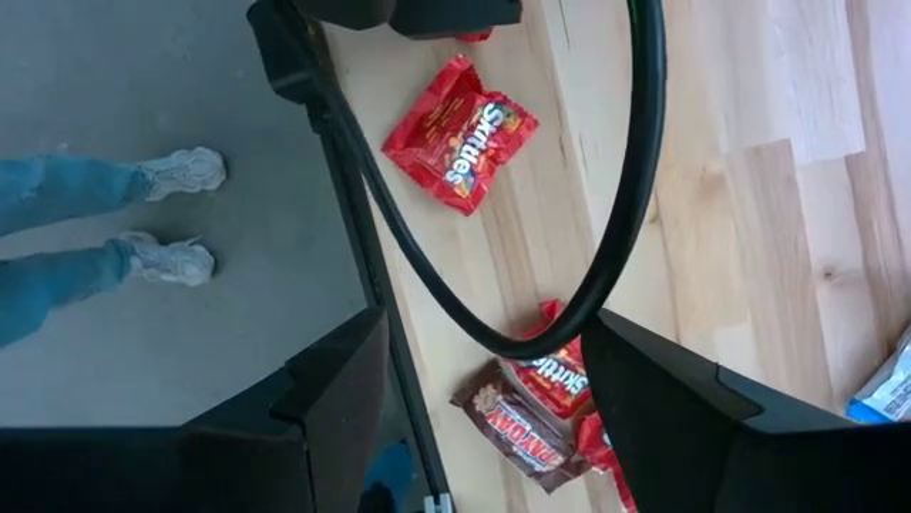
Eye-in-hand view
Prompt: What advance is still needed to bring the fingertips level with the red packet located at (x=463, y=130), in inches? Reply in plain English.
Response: Measured along the approach axis, the fingertips are short of the red packet located at (x=463, y=130) by 7.9 inches.

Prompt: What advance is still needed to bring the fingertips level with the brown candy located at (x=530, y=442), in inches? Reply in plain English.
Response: Measured along the approach axis, the fingertips are short of the brown candy located at (x=530, y=442) by 5.8 inches.

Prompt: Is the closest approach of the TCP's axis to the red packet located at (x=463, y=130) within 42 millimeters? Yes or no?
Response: Yes

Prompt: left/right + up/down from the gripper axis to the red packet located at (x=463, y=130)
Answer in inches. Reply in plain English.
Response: The in-plane displacement from the gripper axis to the red packet located at (x=463, y=130) amounts to 0.2 inches left and 1.0 inches up.

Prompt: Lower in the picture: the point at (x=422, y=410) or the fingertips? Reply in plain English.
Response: In the picture, the point at (x=422, y=410) appears lower than the fingertips.

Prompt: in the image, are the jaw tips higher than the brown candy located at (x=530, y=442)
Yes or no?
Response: Yes.

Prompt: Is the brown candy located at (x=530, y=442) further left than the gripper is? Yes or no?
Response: No

